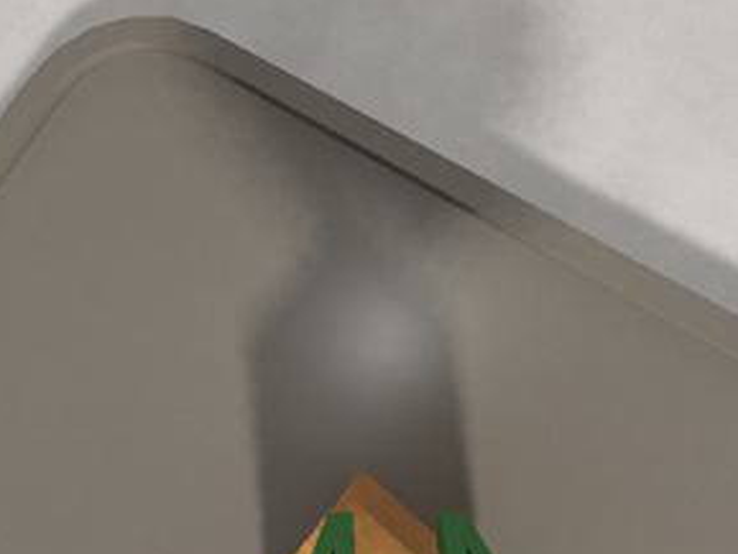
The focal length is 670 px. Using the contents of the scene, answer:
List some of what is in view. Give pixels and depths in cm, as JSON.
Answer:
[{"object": "tray", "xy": [274, 353], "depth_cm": 16.4}]

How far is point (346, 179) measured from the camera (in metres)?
0.17

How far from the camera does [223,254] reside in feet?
0.55

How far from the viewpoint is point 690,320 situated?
15.1 centimetres

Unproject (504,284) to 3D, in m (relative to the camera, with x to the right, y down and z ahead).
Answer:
(0.032, 0.002, 0.162)

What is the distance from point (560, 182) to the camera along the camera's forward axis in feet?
0.55

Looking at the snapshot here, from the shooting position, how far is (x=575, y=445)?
0.15 m

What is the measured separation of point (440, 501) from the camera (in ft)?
0.51

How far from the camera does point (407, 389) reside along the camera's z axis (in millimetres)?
160

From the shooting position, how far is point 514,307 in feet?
0.53
